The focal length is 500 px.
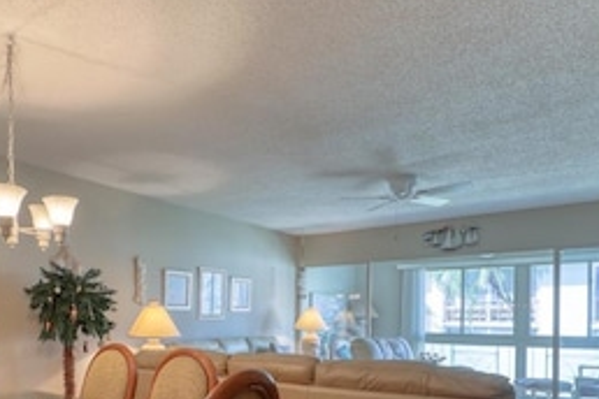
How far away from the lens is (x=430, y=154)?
425cm

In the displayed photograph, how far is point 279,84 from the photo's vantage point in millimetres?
2950

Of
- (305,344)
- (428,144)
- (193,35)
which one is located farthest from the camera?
(305,344)

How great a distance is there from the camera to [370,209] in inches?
242

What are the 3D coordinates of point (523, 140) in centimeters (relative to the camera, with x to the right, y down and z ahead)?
(145, -31, 407)

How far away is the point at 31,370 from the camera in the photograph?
3.54m

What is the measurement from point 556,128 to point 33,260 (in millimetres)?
3833

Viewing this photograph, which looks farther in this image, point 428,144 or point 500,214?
point 500,214

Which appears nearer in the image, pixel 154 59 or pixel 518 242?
pixel 154 59

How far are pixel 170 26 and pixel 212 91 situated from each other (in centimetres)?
67

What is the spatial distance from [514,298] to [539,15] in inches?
197

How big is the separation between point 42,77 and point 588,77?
2.80 metres

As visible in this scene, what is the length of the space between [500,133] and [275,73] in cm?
181

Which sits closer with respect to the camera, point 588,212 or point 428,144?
point 428,144

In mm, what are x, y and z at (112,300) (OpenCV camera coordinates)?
(-1653, 884, 4112)

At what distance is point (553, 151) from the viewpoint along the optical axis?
4.37 metres

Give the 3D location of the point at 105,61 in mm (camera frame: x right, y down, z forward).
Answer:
(-973, -648, 2527)

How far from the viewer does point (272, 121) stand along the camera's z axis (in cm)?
345

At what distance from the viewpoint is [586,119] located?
375cm

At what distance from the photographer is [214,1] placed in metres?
2.17

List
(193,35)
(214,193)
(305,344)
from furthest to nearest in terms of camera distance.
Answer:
(305,344)
(214,193)
(193,35)

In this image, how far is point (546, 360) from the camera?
646 centimetres

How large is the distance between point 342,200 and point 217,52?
3.31 meters
